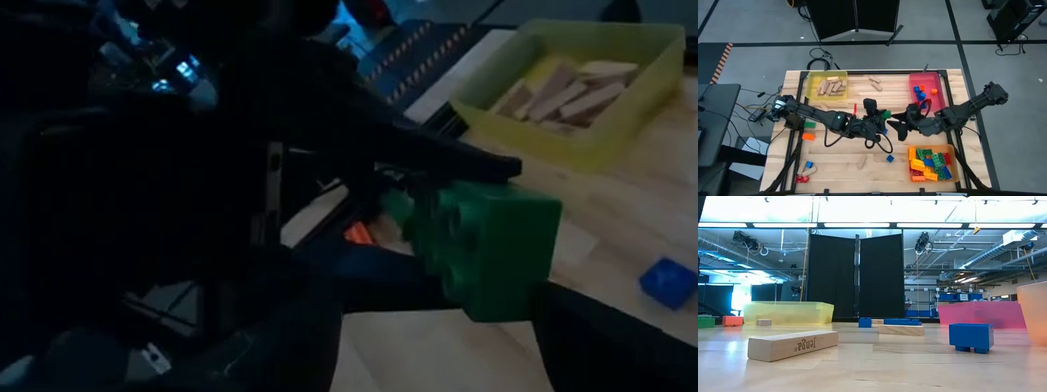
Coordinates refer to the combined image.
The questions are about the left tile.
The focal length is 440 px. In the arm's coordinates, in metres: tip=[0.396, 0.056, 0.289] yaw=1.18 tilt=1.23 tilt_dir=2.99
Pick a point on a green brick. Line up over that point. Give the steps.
Green brick: at (484, 245)
Going straight down, the gripper lands at: (460, 312)
Offset right in the image ≈ 0.014 m
Offset up in the image ≈ 0.007 m
Image right, in the arm's axes = (cos(yaw), sin(yaw)) = (cos(1.18), sin(1.18)) = (0.381, 0.925)
Image up, in the arm's axes = (-sin(yaw), cos(yaw)) = (-0.925, 0.381)
Move = offset right × image right + offset up × image up = 0.014 × (0.381, 0.925) + 0.007 × (-0.925, 0.381) = (-0.001, 0.016) m
New position = tip + move = (0.396, 0.056) + (-0.001, 0.016) = (0.395, 0.072) m
Length of the move = √((-0.001)² + 0.016²) = 0.016 m
Lined up to begin with (within 0.02 m)? 0.016 < 0.02, so yes
